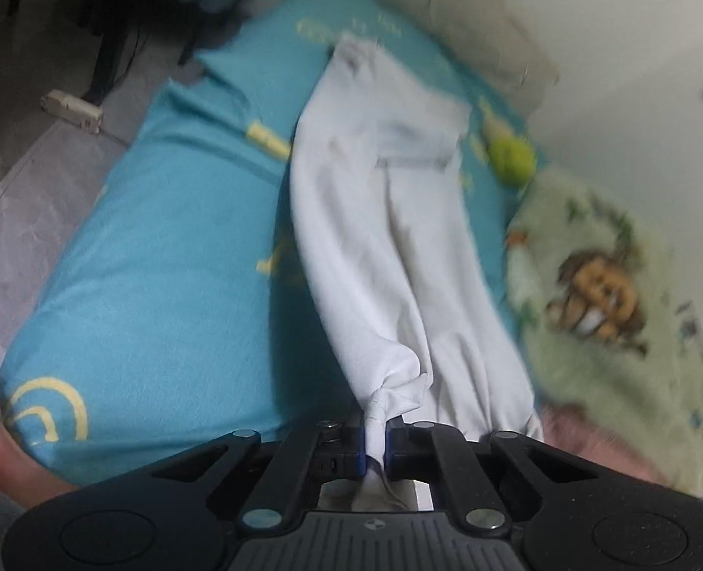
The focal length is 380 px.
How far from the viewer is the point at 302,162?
1.095 ft

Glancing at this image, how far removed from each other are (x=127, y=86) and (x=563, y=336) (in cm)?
110.5

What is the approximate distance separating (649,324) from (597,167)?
3.220 feet

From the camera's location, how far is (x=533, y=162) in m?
0.771

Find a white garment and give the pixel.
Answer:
(387, 227)

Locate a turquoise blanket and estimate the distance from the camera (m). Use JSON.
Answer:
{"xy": [168, 268], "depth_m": 0.243}

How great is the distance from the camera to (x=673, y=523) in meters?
0.040

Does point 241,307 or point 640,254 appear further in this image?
point 640,254

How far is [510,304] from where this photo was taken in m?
0.480

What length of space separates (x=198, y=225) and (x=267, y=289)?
0.073 m

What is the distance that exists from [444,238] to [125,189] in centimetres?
32.7

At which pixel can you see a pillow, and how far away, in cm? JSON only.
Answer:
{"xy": [474, 23], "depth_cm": 92.9}

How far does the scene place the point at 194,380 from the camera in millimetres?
218

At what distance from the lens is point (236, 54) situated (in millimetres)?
439

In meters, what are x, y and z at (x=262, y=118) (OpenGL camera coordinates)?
(-0.094, 0.176, -0.369)

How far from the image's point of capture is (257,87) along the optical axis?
15.49 inches

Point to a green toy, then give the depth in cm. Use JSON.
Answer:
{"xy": [512, 163], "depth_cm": 76.0}

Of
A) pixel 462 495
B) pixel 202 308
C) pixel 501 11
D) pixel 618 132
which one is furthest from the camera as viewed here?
pixel 618 132

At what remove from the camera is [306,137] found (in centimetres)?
36.3

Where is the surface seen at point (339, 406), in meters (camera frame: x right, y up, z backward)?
(-0.009, -0.087, -0.269)

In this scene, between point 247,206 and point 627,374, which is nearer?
point 247,206
